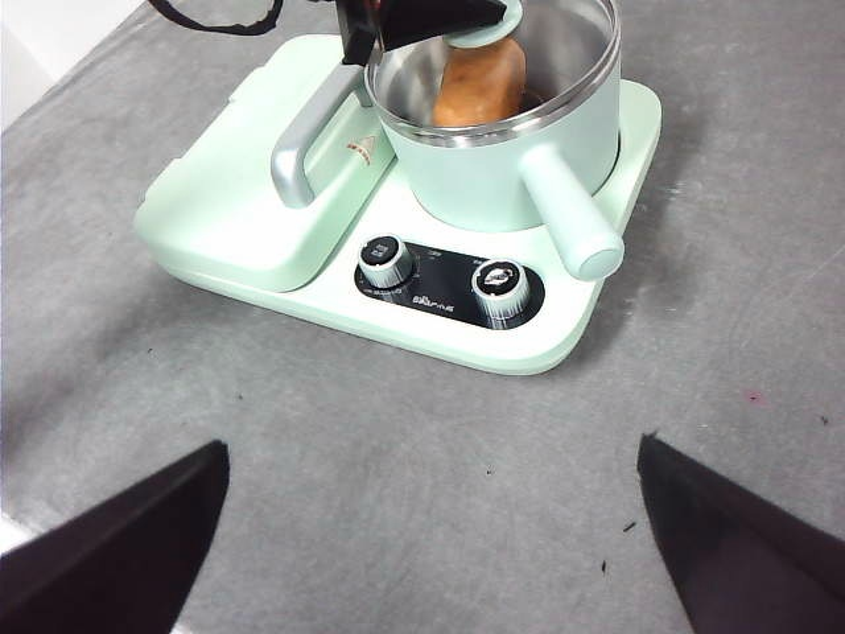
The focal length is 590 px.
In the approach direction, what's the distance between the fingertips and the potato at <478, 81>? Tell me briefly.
0.286 metres.
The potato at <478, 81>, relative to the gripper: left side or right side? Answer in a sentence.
I'd say right.
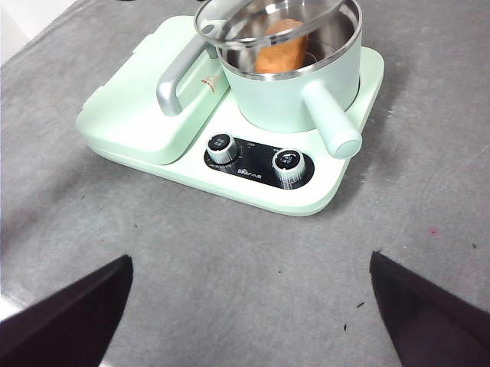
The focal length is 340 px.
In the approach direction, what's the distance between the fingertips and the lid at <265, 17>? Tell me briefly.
0.321 metres.
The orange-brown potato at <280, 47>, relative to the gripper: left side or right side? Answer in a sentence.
I'd say right.
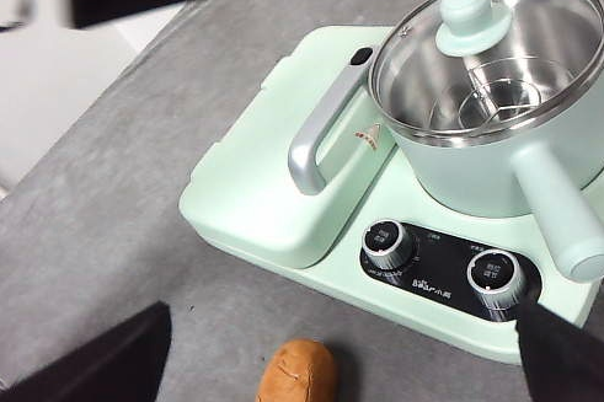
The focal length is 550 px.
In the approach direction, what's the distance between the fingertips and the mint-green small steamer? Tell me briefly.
0.227 metres.
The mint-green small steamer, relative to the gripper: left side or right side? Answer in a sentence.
I'd say right.
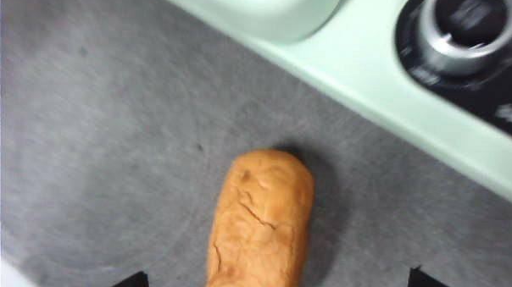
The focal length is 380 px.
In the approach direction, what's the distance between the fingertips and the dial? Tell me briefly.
0.045 metres.
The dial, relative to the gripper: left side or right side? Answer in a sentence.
I'd say right.
